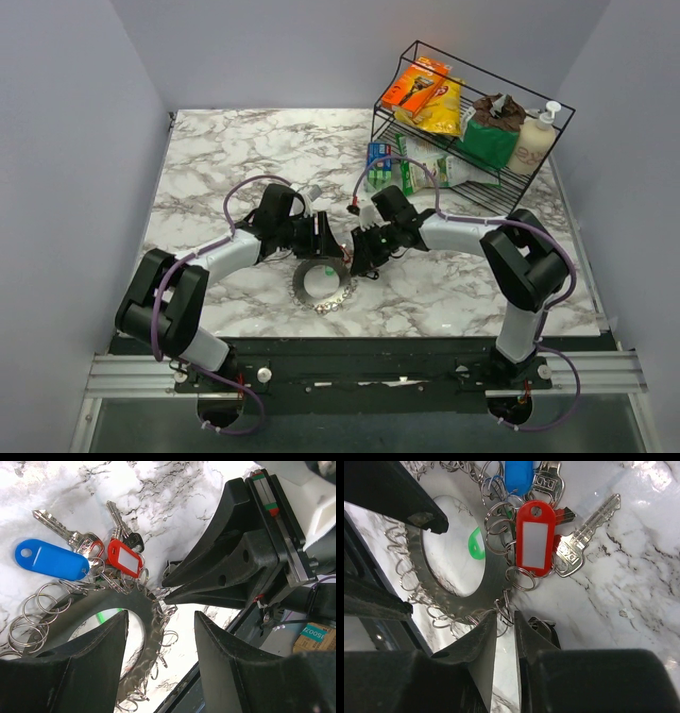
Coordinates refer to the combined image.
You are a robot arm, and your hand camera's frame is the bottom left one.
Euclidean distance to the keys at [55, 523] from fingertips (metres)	0.099
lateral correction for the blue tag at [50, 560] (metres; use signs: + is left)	0.076
